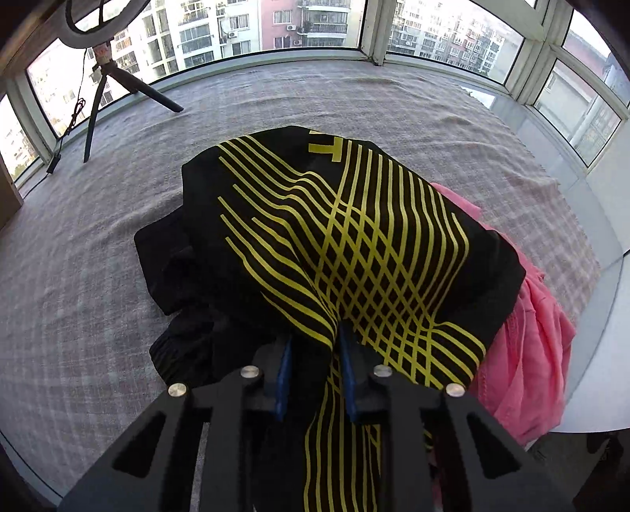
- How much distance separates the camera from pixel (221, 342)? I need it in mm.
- About 139 millimetres from the camera.
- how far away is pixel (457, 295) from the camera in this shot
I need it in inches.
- Looks like 4.9 inches.
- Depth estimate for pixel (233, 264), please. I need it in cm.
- Looks like 12.0 centimetres.
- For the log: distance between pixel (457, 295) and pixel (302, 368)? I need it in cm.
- Around 9.6 centimetres, point to point.
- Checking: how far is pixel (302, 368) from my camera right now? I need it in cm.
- The camera is 10.6 centimetres from pixel (302, 368).
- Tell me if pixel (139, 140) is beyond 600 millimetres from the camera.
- No
